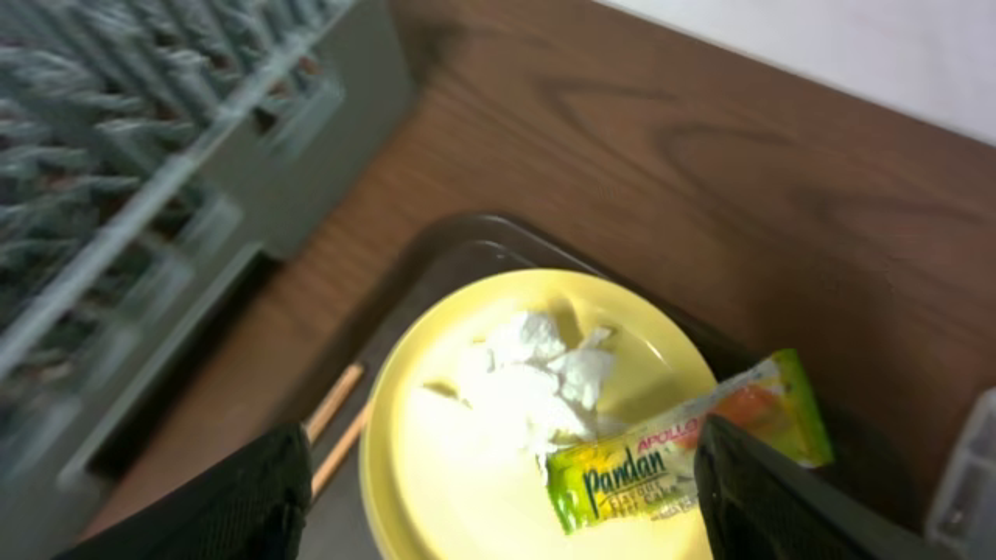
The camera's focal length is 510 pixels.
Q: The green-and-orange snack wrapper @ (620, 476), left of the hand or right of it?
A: right
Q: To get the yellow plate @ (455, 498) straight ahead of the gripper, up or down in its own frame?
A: down
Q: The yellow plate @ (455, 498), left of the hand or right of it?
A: left
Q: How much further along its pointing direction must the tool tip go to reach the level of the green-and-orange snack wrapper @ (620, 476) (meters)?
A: about 0.114m
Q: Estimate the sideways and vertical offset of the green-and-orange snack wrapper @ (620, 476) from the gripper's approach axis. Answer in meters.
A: right 0.062m; down 0.121m
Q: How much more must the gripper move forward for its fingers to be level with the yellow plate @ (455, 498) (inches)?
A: about 4.6in
